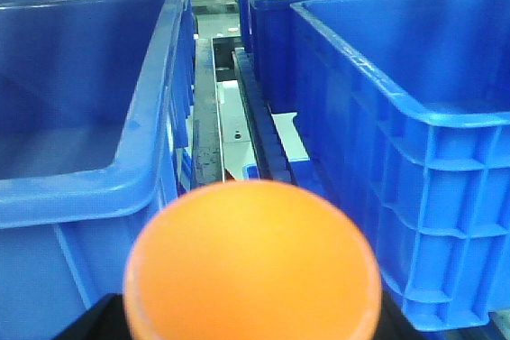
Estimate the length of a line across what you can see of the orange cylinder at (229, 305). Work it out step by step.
Physical span ≈ 4.5 cm
Opposite edges: (124, 305), (380, 305)
Apparent span = 380 - 124 = 256 px
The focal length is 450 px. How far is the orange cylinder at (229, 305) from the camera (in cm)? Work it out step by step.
Depth = focal length × physical span / apparent span = 450 × 4.5 / 256 = 7.9 cm
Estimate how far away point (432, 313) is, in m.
0.317
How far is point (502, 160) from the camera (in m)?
0.249
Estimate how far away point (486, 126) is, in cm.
24.0
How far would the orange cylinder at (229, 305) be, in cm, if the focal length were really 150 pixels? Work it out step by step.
Depth = focal length × physical span / apparent span = 150 × 4.5 / 256 = 2.6 cm
